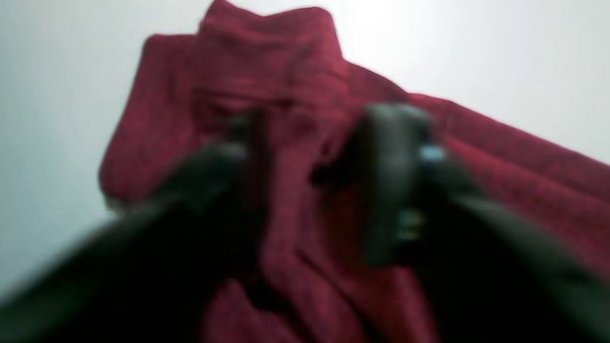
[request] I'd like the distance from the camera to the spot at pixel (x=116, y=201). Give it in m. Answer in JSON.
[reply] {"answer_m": 0.131}
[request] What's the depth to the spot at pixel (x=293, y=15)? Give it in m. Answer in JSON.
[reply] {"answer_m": 0.128}
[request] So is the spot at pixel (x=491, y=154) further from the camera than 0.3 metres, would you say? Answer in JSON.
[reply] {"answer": false}
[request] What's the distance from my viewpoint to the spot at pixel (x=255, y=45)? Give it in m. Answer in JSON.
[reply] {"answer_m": 0.126}
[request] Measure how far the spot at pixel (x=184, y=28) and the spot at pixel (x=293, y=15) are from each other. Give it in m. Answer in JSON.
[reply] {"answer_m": 0.041}
